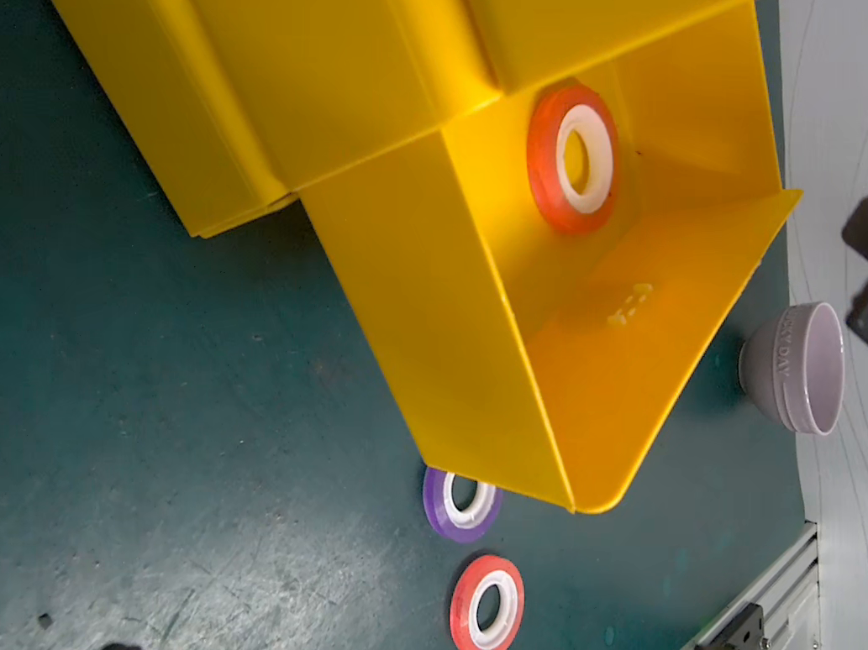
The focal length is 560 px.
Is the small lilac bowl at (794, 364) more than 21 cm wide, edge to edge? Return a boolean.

False

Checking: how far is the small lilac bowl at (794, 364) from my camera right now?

19.0 in

